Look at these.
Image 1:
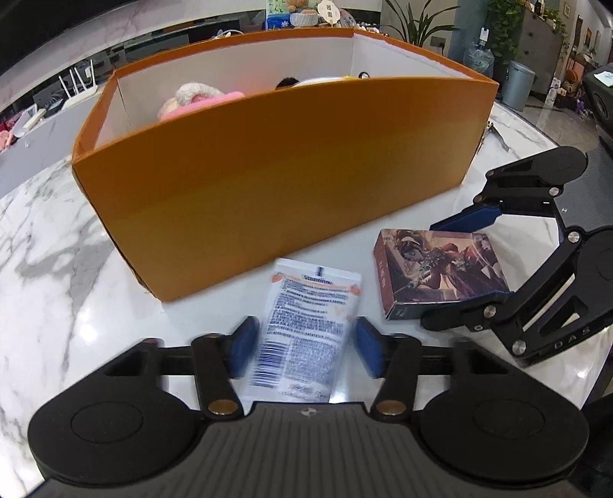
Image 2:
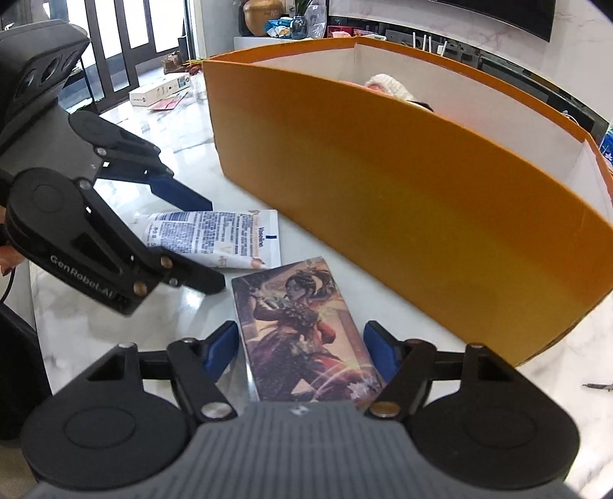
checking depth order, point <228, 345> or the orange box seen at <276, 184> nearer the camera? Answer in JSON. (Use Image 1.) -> {"result": "point <228, 345>"}
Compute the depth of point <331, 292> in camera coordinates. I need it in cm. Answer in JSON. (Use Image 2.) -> {"result_cm": 13.6}
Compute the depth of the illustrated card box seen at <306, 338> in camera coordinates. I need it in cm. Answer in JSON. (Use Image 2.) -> {"result_cm": 11.9}
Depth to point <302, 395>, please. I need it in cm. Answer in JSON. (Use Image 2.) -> {"result_cm": 10.1}
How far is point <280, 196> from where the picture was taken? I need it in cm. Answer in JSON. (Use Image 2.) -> {"result_cm": 21.6}
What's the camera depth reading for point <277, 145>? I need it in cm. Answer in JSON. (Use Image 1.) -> {"result_cm": 13.1}
